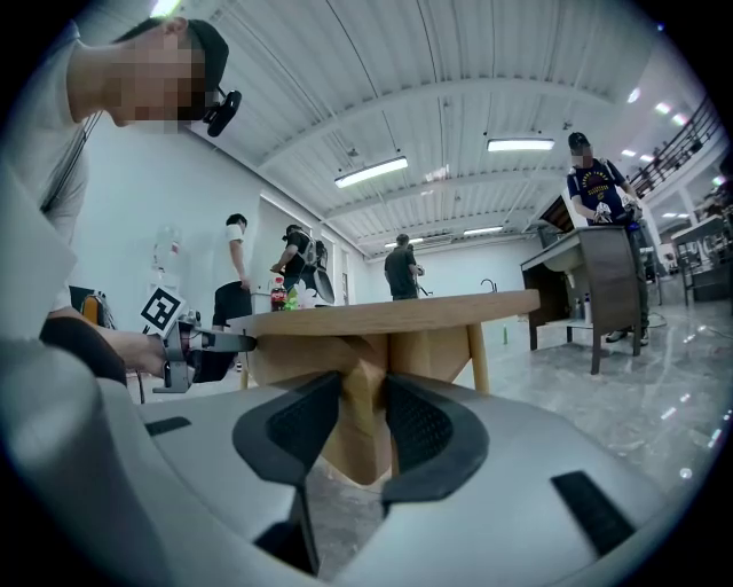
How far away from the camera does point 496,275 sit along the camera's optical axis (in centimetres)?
454.5

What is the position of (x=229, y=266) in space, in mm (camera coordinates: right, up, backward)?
(-1769, 296, -1935)

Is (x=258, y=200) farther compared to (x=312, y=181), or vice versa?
(x=312, y=181)

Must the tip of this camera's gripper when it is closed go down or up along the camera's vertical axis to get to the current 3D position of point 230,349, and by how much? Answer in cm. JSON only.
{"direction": "down", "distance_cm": 4.5}

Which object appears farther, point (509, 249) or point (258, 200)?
point (509, 249)

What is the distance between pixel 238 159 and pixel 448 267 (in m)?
5.747

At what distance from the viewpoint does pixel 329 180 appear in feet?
9.604

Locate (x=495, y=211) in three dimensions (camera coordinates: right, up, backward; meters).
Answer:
(3.720, 2.191, -3.948)

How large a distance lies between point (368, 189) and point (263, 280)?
8.737 feet

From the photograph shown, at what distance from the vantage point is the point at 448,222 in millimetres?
4513

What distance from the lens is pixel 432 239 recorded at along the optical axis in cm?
515.7

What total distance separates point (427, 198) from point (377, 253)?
2.753 meters

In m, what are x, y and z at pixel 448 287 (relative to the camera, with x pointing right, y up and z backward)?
(2.651, 0.056, -5.089)

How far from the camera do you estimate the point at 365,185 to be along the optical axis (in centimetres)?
314.2

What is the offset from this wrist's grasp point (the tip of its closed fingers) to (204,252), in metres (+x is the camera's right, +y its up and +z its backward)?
(-1.907, 0.488, -1.509)

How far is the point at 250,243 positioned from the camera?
7.380ft

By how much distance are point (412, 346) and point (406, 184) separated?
12.413 ft

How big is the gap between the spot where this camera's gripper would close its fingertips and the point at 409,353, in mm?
51

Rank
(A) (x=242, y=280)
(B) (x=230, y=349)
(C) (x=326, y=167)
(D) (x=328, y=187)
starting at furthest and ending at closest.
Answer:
1. (D) (x=328, y=187)
2. (C) (x=326, y=167)
3. (A) (x=242, y=280)
4. (B) (x=230, y=349)

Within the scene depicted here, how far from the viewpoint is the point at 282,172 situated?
2.550 m

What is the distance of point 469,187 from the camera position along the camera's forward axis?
3.133 m

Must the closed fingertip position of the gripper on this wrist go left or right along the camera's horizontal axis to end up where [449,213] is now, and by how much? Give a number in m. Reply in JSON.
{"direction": "right", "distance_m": 2.352}

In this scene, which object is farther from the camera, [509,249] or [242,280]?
[509,249]

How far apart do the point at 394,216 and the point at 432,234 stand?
1602mm

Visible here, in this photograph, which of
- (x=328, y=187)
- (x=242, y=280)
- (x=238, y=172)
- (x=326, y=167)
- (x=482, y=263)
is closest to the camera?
(x=242, y=280)

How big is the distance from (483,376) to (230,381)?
1558mm

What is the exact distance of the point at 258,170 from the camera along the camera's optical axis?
2.163 metres
